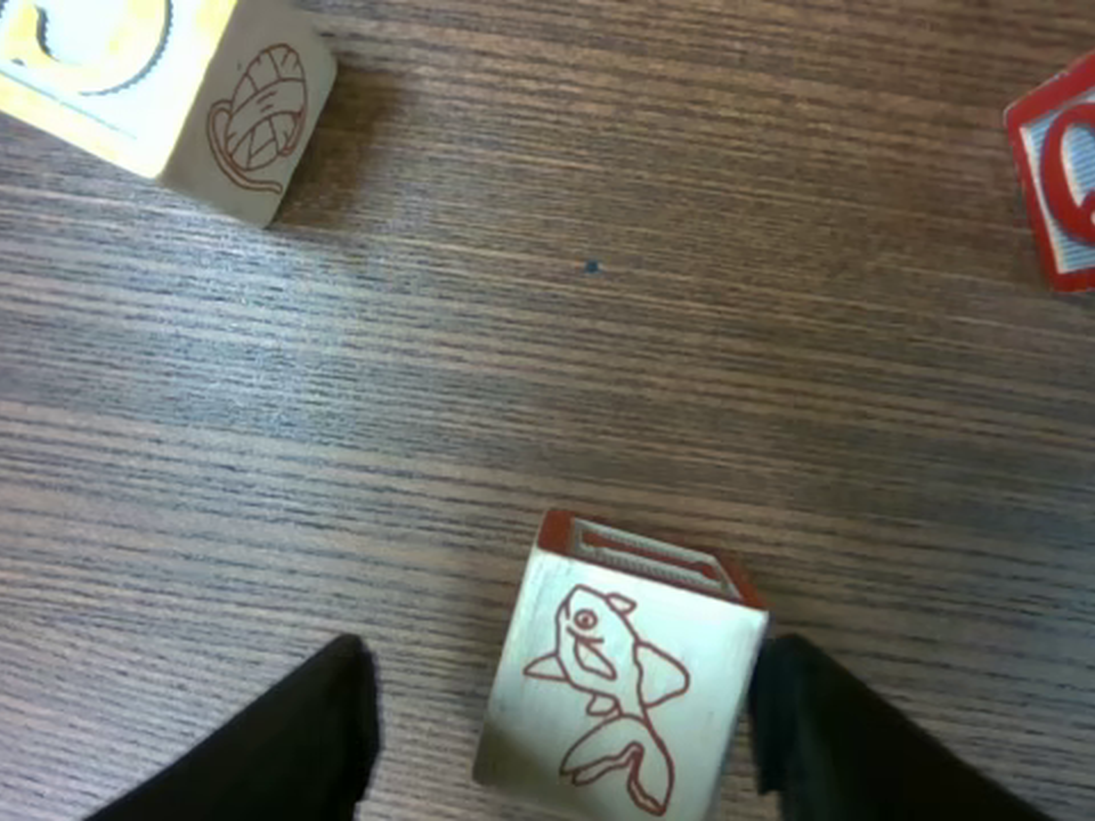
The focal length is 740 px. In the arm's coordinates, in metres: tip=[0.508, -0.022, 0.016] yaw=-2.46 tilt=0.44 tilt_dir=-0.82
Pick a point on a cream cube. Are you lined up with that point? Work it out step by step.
Cream cube: at (637, 628)
Where the gripper would land: (568, 674)
Gap right in the picture ≈ 0.008 m
Gap up in the picture ≈ 0.007 m
Picture right, in the arm's axes = (cos(yaw), sin(yaw)) = (cos(-2.46), sin(-2.46)) = (-0.777, -0.630)
Picture up, in the arm's axes = (-sin(yaw), cos(yaw)) = (0.630, -0.777)
Move = gap right × picture right + gap up × picture up = 0.008 × (-0.777, -0.630) + 0.007 × (0.630, -0.777) = (-0.002, -0.010) m
Target = tip + move = (0.508, -0.022) + (-0.002, -0.010) = (0.506, -0.032) m
Distance to move = √((-0.002)² + (-0.010)²) = 0.010 m
Lined up (within 0.02 m)? 0.010 < 0.02, so yes
